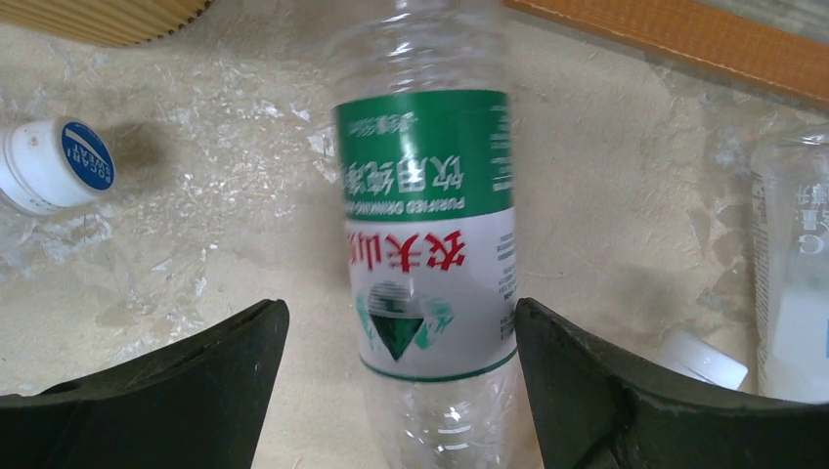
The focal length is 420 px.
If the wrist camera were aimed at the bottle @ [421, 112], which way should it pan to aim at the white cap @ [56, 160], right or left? left
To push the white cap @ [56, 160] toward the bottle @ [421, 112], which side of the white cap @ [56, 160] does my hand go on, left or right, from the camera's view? left
